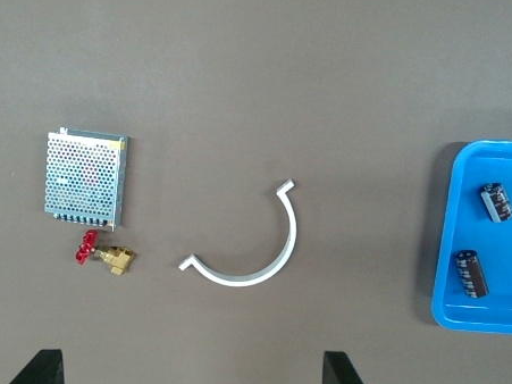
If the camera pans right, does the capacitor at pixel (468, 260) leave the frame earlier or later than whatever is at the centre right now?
Later.

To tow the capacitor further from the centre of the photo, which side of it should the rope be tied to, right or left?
Right.

